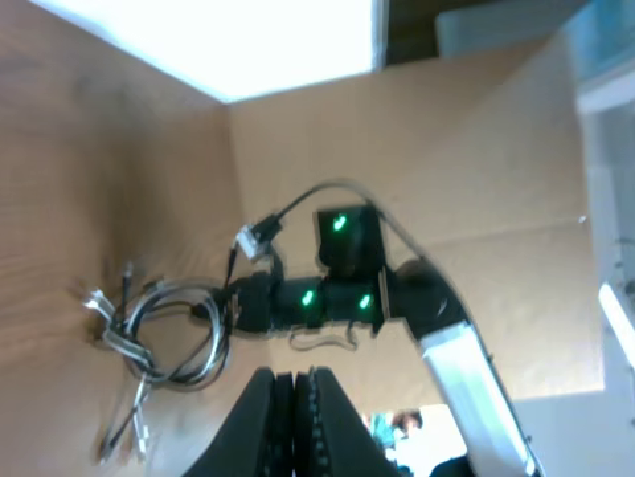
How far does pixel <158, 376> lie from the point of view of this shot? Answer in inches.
22.4 inches, roughly.
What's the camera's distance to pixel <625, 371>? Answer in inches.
Pixel <625, 371> sits about 125.0 inches away.
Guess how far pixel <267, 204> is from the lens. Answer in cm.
Depth: 104.7 centimeters.
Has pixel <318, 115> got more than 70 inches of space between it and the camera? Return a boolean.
false
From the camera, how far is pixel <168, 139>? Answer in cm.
Its depth is about 70.3 centimeters.
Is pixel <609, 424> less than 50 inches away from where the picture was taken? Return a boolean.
false
